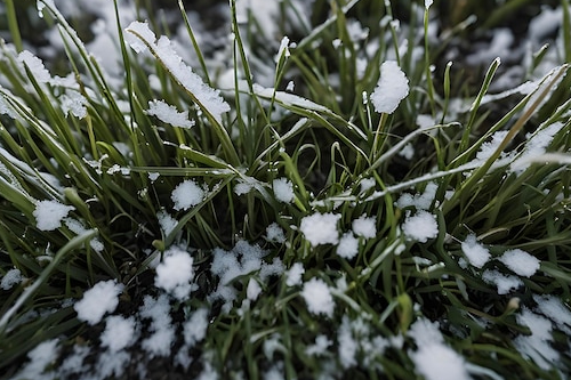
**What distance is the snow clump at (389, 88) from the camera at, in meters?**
Roughly 0.175 meters

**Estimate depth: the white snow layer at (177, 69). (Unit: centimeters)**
Roughly 17.1 centimeters

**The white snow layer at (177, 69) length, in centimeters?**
Roughly 4.0 centimeters

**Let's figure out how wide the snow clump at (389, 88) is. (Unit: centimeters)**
Roughly 1.0 centimeters

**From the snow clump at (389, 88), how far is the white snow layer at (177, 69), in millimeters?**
Roughly 65 millimeters

